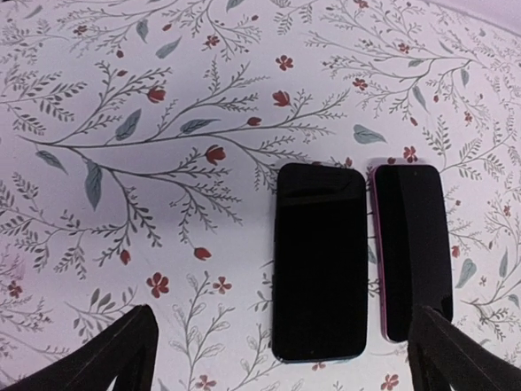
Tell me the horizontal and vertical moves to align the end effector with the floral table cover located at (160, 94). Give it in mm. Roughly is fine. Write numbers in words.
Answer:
Left: one hundred one millimetres, up: forty-seven millimetres.
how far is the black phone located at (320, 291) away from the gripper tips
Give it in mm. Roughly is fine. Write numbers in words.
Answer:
One hundred seventeen millimetres.
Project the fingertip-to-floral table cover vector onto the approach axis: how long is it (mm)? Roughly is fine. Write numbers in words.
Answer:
One hundred seventy-five millimetres.
